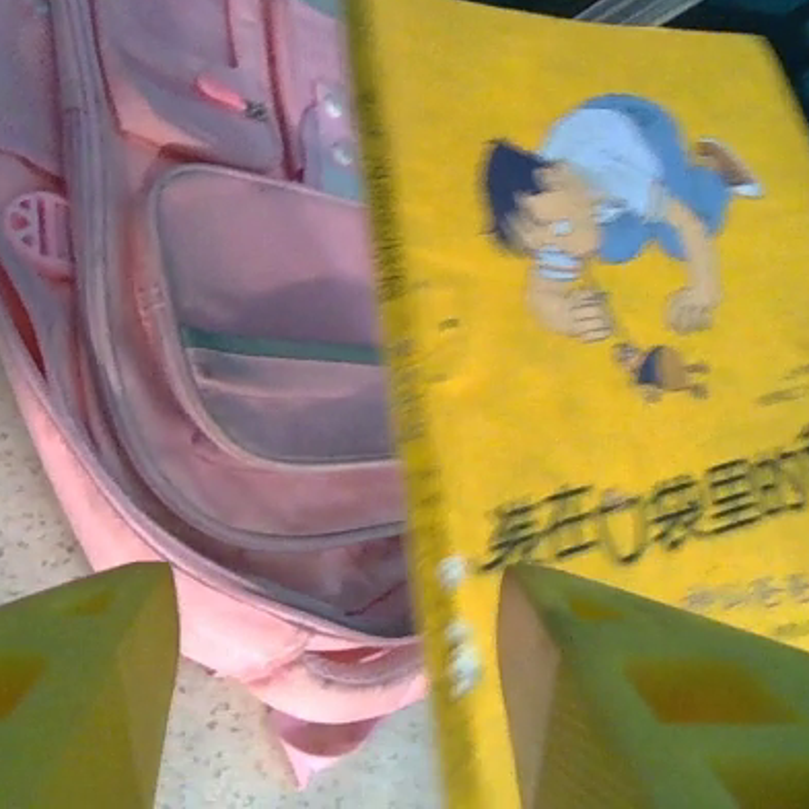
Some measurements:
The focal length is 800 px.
Turning the photo upside down by flipping it top to bottom, on which side would the book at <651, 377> appear, right or left?
Right
Suppose the small pink button at <40, 213> is rotated so it points at the book. Does it then point right or left in the camera's view?
Right
If y increases upward from the bottom of the image, is the y of the book minus the y of the small pink button at <40, 213> positive or negative?
Negative
If a flash went off at the camera, which object would its light reach last, the book or the small pink button at <40, 213>?
The small pink button
Would an on-camera flash light the small pink button at <40, 213> more strongly than the book?
No
Which side edge of the image, right or left, would the small pink button at <40, 213> reach if pushed sideways along the longest route out?
Right
